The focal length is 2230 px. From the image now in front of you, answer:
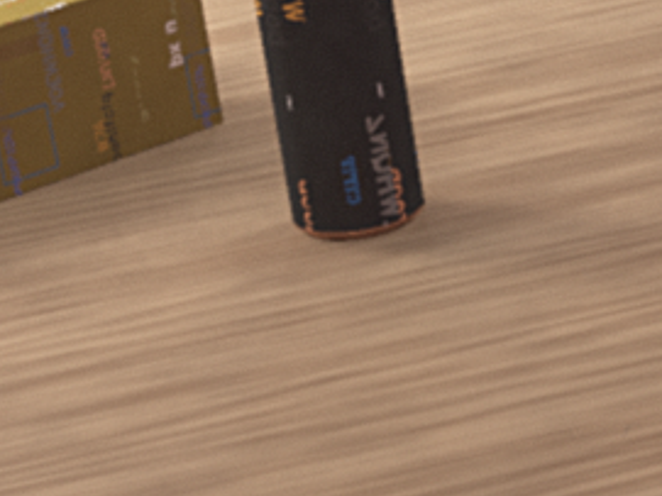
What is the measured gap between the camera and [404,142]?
0.872 meters

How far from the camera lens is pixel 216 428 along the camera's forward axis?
0.730 metres

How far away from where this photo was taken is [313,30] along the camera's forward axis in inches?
33.24

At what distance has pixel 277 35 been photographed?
0.853 m

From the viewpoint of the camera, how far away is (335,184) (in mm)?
866

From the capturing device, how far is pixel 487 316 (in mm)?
785
